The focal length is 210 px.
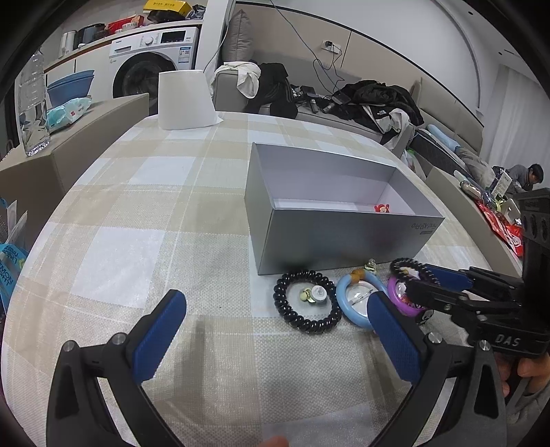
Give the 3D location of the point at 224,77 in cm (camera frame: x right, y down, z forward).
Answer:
(-25.9, -79.6, 83.3)

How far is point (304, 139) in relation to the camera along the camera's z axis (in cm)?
40.6

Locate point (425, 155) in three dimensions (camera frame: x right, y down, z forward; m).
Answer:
(1.445, -0.766, 1.565)

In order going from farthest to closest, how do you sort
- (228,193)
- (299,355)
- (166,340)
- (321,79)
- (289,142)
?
(321,79) > (289,142) > (228,193) > (299,355) > (166,340)

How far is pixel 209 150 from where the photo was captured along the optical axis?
288mm

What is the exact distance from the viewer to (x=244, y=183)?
24.2cm

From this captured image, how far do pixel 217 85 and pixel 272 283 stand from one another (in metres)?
1.112

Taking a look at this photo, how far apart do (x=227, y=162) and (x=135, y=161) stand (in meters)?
0.136

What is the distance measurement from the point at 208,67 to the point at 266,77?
0.363 meters

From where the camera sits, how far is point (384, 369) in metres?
0.115

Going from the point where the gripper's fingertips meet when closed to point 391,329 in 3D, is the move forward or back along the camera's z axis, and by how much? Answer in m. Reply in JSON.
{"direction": "back", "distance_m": 0.052}

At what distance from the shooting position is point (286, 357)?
0.116 meters

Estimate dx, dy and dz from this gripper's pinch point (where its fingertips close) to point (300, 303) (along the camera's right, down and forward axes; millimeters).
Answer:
(18, 15, 16)

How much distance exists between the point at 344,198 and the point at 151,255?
215mm

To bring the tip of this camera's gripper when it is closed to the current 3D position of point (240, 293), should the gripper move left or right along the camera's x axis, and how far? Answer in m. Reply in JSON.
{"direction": "left", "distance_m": 0.024}

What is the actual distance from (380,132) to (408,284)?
1.419m

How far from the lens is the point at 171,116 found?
0.319 m

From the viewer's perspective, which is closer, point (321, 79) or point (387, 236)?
point (387, 236)

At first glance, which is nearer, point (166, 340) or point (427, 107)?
point (166, 340)

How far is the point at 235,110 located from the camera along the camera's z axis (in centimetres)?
97.7

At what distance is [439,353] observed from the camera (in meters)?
0.050

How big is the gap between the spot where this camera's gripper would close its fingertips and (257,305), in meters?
0.020

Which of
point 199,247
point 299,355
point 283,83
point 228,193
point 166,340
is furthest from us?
point 283,83

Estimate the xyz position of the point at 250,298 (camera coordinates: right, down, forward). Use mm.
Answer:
(-17, 44, 142)

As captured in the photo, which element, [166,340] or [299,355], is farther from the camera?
[299,355]

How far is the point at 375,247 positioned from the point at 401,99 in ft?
5.148

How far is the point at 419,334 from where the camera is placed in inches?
2.53
